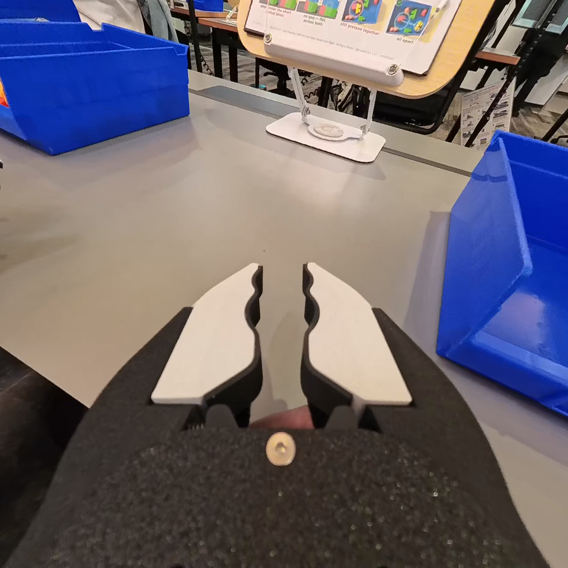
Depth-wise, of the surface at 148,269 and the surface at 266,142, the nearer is the surface at 148,269.
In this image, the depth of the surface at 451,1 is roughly 29.4 centimeters.
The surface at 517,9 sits 223.4 centimeters from the camera.
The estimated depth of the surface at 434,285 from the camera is 25.6 centimeters.
